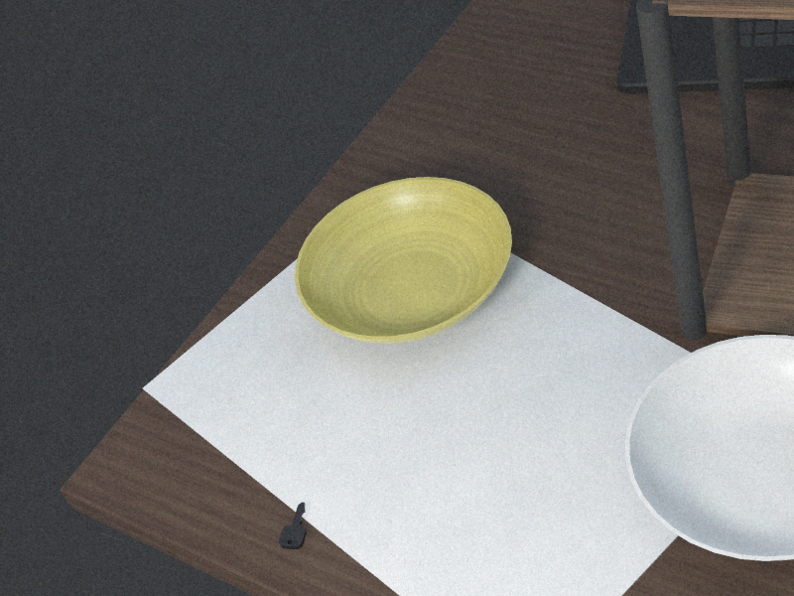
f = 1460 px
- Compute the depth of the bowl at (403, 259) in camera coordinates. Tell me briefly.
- Roughly 4.0 feet.
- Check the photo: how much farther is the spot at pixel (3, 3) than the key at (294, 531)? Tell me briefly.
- Around 6.8 feet deeper.
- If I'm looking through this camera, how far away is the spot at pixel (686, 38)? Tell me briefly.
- 4.3 feet.
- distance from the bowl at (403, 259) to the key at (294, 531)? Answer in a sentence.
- My estimate is 0.9 feet.
